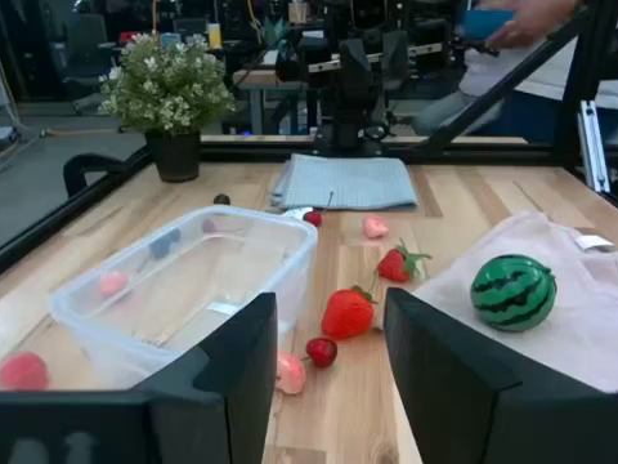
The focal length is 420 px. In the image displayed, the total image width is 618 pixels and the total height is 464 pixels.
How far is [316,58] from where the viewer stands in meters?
0.56

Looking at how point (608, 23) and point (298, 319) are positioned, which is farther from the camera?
point (608, 23)

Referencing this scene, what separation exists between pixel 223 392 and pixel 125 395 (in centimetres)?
2.5

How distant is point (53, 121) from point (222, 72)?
491.7 centimetres

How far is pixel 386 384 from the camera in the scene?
0.979 ft

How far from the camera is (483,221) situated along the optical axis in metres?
0.54

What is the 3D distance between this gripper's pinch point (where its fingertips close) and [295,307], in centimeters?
22.5

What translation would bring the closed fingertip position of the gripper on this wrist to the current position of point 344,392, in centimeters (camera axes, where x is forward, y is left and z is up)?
(18.2, -1.9, -9.2)

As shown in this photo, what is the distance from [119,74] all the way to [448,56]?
43.8 cm

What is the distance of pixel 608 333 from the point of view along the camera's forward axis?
1.111 feet

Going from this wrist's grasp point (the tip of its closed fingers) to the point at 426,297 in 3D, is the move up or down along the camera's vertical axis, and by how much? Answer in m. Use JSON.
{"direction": "down", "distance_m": 0.037}

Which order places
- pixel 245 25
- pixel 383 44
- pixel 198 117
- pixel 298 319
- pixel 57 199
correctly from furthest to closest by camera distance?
pixel 245 25, pixel 57 199, pixel 198 117, pixel 383 44, pixel 298 319

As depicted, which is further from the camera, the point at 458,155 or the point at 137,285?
the point at 458,155

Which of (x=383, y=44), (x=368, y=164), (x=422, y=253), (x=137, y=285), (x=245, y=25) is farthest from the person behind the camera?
(x=245, y=25)

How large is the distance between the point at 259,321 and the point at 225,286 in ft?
1.05

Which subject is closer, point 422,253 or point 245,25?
point 422,253

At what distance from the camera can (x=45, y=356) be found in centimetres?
31.8

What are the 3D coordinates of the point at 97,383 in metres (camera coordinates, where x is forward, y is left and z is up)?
(0.296, 0.155, -0.111)

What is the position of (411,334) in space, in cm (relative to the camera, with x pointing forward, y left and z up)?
(8.6, -2.1, -2.1)

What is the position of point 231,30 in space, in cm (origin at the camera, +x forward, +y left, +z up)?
(347.6, 65.9, 169.3)

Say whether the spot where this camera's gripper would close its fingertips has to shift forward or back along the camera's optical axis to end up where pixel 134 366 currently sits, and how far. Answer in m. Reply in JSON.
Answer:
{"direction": "forward", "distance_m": 0.122}

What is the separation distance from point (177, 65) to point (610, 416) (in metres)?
0.60

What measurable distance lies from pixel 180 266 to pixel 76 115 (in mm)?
5326

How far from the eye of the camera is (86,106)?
481.3 centimetres

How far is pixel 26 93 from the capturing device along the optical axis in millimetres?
4659

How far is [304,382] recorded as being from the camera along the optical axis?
0.29 metres

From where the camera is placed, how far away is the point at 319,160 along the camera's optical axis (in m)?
0.70
